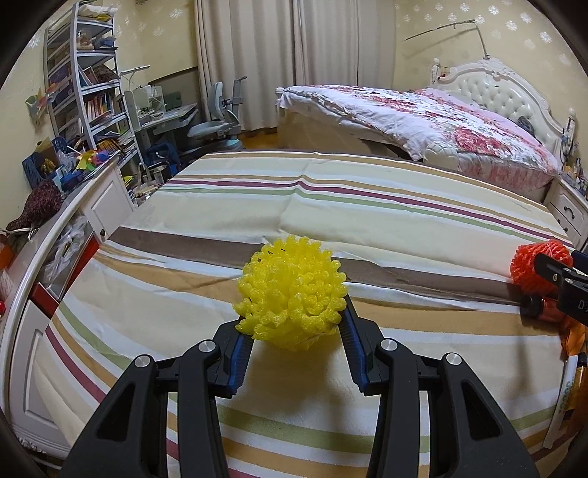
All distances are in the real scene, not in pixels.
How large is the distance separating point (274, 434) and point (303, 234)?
16.9cm

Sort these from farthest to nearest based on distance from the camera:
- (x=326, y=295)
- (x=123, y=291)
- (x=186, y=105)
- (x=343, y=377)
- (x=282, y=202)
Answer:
1. (x=186, y=105)
2. (x=282, y=202)
3. (x=123, y=291)
4. (x=343, y=377)
5. (x=326, y=295)

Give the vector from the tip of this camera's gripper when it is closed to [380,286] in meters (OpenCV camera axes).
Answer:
(0.065, -0.004, 0.037)

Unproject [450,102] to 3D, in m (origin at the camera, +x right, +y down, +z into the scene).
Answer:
(1.460, -1.375, 1.431)

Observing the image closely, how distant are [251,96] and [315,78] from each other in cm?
79.0

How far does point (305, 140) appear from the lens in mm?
1416

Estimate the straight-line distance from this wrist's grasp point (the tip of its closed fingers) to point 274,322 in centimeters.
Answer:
5.1

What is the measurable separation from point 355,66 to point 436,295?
3.062m

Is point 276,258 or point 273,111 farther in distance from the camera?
point 273,111

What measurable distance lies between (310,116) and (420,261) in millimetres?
1169

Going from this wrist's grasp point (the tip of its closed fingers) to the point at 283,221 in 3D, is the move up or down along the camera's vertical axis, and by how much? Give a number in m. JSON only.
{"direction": "up", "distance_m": 0.061}

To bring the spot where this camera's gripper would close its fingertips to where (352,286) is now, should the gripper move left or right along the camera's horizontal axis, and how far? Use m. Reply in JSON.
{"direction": "right", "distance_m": 0.043}

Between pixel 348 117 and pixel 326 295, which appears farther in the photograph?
pixel 348 117

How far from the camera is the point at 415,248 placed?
7.67 inches

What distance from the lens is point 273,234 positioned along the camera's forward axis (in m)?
0.215

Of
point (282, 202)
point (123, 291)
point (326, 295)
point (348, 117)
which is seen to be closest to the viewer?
point (326, 295)

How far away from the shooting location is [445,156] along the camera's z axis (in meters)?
0.401

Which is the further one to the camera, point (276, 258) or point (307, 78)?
point (307, 78)

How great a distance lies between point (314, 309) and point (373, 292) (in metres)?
0.094

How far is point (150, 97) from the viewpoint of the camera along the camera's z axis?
1.433 m

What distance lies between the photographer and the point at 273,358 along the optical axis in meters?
0.133

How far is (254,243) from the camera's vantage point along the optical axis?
0.684 ft

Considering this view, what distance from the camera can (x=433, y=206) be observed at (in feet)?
0.805

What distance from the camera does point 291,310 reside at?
8.3 cm

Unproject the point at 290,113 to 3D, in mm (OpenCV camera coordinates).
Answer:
(-48, -1023, 1506)

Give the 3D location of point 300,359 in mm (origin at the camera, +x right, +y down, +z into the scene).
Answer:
(2, 72, 131)

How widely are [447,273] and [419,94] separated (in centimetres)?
249.0
